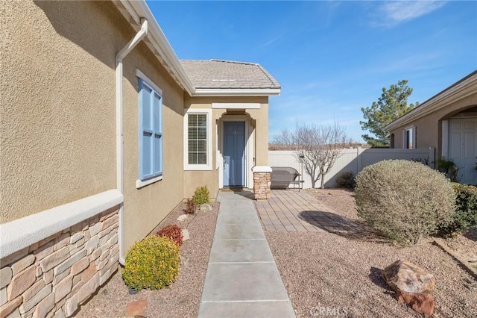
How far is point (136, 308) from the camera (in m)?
2.633
